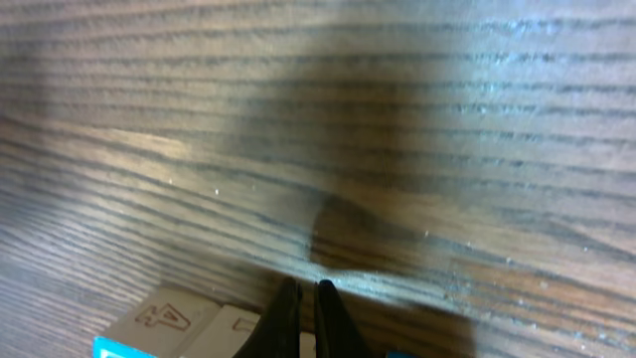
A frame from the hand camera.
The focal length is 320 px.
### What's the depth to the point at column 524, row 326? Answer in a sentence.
The depth is 9.8 centimetres.

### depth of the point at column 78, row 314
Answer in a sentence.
The point at column 78, row 314 sits about 14.6 centimetres away.

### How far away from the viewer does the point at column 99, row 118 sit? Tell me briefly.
Roughly 12.0 centimetres.

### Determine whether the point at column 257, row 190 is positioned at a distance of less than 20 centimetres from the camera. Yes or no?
yes

